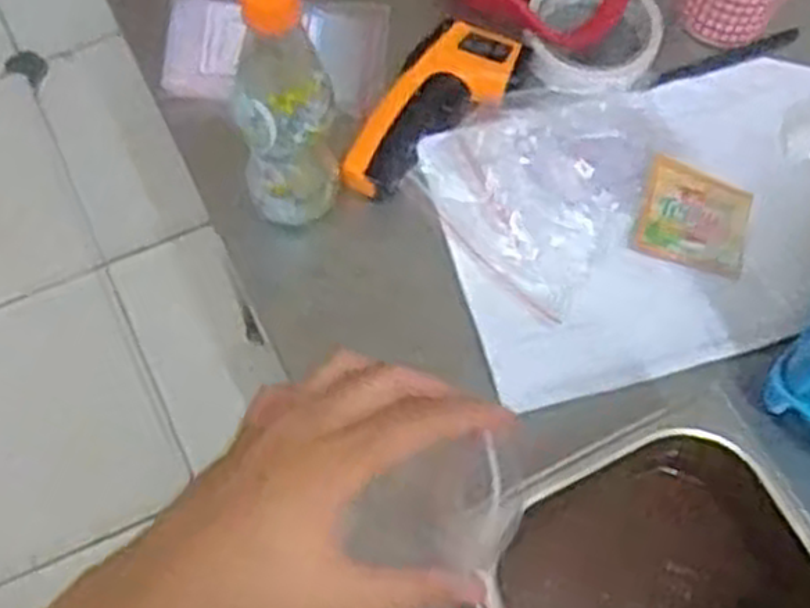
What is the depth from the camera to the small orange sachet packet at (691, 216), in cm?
69.2
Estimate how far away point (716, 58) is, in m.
0.732
